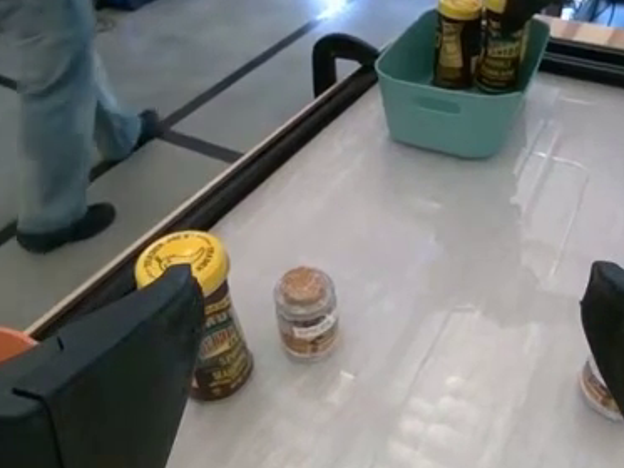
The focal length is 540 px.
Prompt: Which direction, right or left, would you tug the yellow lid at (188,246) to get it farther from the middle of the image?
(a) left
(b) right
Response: a

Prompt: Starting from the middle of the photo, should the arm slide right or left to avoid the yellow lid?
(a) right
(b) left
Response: a

